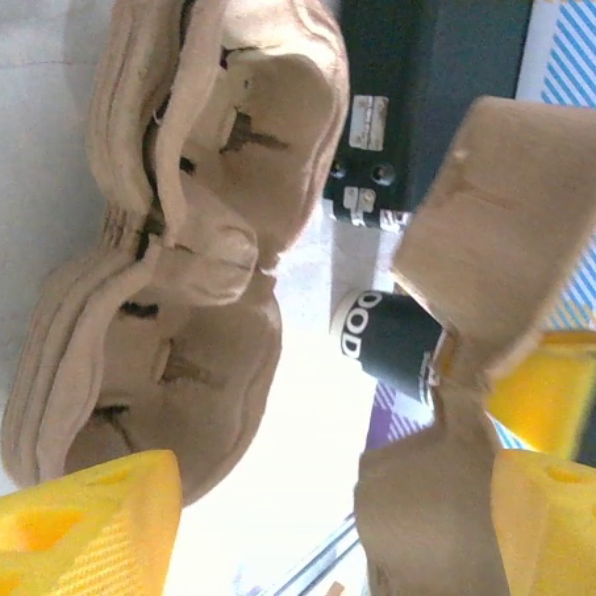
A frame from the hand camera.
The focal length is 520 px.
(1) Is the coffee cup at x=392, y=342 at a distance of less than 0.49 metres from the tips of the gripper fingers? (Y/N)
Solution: Y
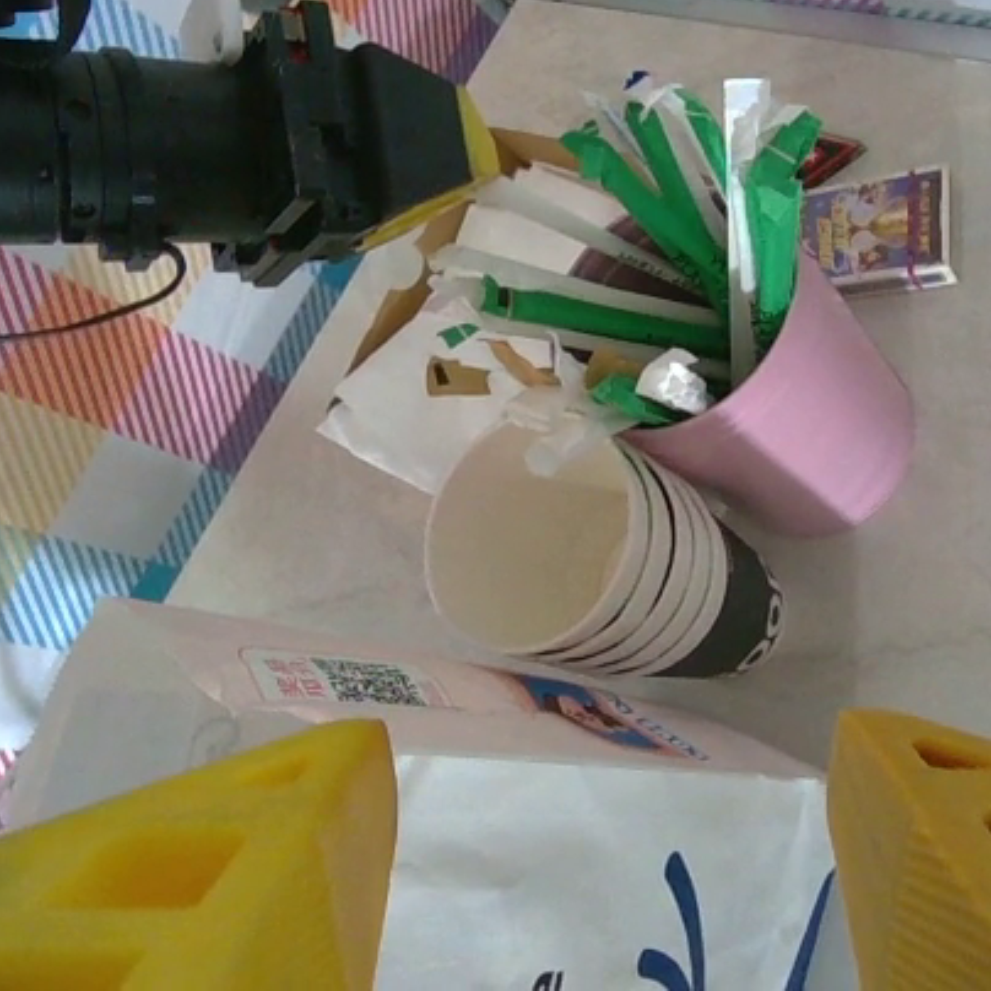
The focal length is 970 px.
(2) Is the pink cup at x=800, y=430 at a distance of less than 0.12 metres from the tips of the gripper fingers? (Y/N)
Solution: N
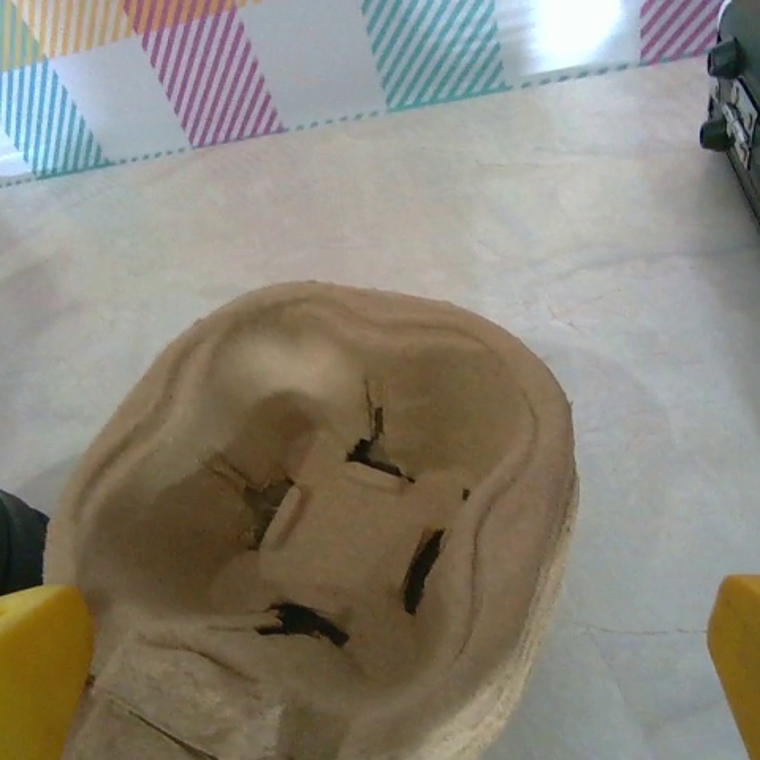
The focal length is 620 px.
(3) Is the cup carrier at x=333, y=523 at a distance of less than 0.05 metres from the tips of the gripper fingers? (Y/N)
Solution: N
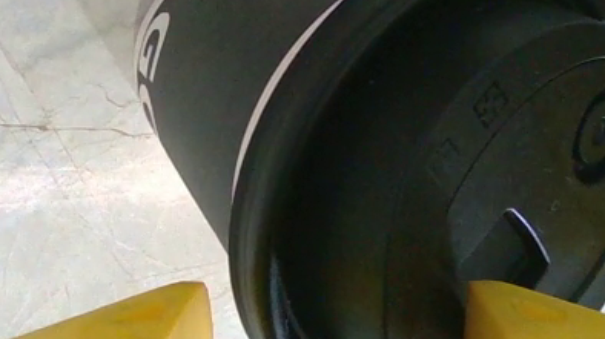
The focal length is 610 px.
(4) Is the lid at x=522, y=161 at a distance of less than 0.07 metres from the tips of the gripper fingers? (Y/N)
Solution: Y
